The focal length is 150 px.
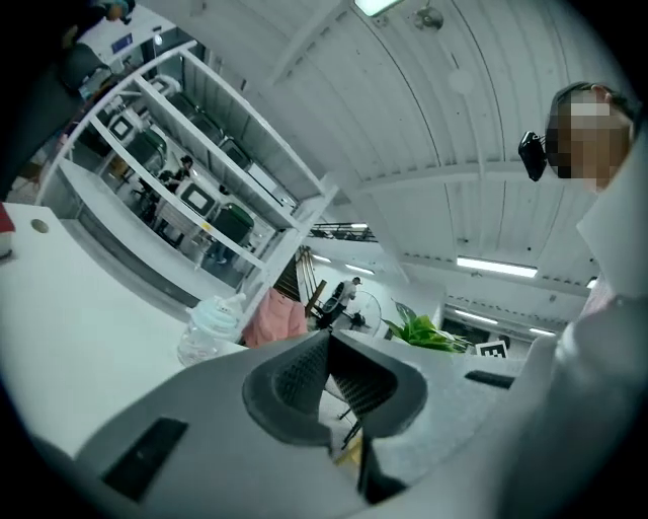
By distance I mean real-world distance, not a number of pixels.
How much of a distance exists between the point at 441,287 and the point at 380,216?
8.588ft

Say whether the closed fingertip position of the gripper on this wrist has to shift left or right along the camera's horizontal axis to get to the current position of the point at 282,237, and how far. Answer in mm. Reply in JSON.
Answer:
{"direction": "left", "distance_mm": 473}

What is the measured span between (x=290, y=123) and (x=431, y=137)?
5.956 feet

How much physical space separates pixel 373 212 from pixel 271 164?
6.046 ft

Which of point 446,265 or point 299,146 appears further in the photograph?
point 446,265

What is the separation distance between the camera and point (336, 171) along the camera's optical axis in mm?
2004

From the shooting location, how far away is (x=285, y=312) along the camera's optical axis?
1647 mm

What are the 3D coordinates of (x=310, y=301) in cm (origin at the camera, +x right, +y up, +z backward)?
(-47.6, -132.0, -429.1)

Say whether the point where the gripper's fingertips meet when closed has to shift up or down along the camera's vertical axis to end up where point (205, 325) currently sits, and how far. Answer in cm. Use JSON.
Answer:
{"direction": "down", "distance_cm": 7.4}

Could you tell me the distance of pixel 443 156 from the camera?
1232mm

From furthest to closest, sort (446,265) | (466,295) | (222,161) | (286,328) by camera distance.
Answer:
1. (466,295)
2. (446,265)
3. (286,328)
4. (222,161)

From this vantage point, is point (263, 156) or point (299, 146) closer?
point (263, 156)

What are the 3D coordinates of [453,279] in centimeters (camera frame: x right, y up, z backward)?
(293.4, -54.1, -292.8)

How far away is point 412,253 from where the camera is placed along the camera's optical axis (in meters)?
3.167

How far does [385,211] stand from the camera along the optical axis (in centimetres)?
257.7

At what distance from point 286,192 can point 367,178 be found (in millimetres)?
1284

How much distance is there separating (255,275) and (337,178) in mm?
1672

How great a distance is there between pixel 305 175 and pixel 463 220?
7.164ft

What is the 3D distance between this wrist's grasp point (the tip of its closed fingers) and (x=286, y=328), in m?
1.697

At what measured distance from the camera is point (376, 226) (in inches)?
106.27

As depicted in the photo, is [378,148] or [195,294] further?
[378,148]

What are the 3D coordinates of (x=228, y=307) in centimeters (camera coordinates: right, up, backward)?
(-19.2, -10.1, -25.9)

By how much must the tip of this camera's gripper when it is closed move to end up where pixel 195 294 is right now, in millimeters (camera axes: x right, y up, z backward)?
(-873, -201, -700)

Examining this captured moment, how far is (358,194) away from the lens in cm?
230.8

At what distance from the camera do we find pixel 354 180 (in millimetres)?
2194

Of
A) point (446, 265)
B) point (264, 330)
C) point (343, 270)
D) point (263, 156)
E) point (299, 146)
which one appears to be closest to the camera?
point (264, 330)

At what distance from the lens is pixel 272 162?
1.314m
